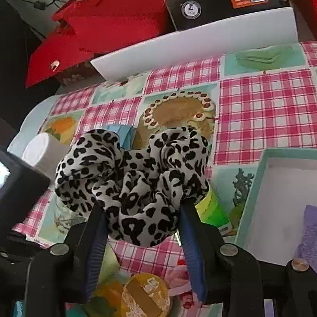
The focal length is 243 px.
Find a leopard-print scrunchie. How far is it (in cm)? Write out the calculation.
Location: (131, 178)
Endpoints: (54, 190), (209, 185)
Span in pixels = √((209 − 54)² + (190 − 185)²) = 155 px
Actual span ≈ 8.3 cm
Depth = focal length × actual span ÷ span in pixels = 243 × 8.3 ÷ 155 = 13.0 cm
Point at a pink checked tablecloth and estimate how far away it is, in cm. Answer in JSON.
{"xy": [266, 103], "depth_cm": 24.9}
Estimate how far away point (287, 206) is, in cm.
17.6
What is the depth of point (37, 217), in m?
0.34
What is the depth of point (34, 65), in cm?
66.4
